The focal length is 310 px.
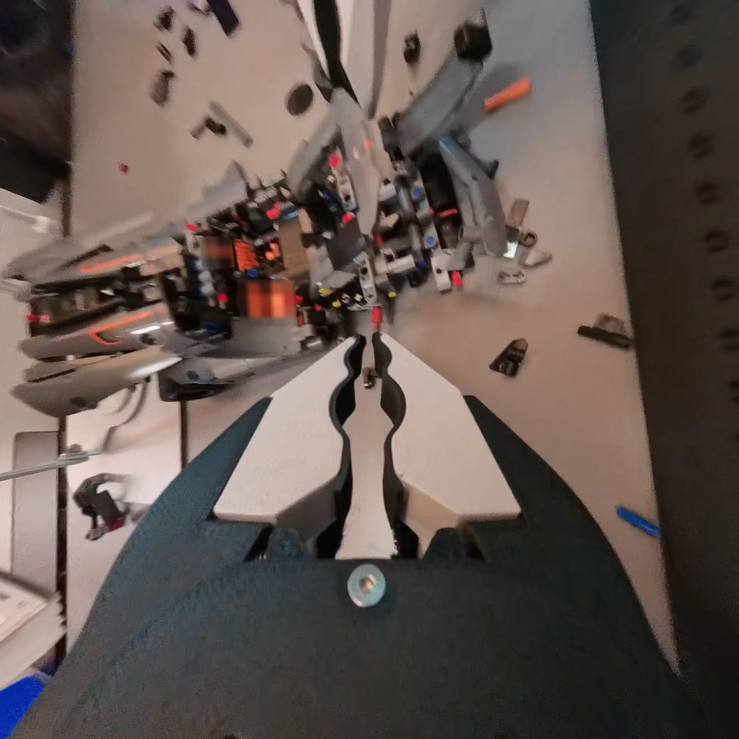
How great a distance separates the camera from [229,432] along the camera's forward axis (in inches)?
3.25

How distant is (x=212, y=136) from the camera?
0.906 feet

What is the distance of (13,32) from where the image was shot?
12.68 inches

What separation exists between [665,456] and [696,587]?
2.18 inches

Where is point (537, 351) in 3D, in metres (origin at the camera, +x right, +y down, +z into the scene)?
(0.094, -0.010, 0.173)

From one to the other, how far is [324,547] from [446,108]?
10.61 inches

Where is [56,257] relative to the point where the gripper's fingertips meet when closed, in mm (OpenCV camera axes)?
(-201, -56, 47)

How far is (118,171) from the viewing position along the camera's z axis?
32.5 centimetres

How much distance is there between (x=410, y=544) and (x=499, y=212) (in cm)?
19.4

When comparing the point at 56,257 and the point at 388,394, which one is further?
the point at 56,257

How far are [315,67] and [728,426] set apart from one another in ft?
1.041

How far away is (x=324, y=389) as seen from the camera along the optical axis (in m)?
0.098

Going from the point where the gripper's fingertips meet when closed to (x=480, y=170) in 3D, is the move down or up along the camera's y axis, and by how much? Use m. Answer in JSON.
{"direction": "up", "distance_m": 0.092}

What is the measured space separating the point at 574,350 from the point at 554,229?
6.9 cm

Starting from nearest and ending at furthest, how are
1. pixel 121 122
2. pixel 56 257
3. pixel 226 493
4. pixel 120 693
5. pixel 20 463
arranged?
pixel 120 693 → pixel 226 493 → pixel 56 257 → pixel 121 122 → pixel 20 463

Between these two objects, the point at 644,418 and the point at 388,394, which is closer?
the point at 388,394

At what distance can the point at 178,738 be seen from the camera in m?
0.036

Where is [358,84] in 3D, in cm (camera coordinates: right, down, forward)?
(-0.5, -13.6, 14.8)

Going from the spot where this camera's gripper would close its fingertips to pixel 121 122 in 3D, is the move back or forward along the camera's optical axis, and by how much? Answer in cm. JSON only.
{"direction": "forward", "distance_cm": 17.5}

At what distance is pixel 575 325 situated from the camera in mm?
167

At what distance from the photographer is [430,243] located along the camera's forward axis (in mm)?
184

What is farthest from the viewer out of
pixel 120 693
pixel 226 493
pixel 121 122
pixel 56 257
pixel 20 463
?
pixel 20 463

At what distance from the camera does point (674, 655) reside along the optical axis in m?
0.145

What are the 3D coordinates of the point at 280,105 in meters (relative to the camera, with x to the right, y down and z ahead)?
(-0.071, -0.212, 0.250)

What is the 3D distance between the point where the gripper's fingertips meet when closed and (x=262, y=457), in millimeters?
89

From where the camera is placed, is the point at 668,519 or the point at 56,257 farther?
the point at 56,257

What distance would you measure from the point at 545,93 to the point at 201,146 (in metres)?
0.277
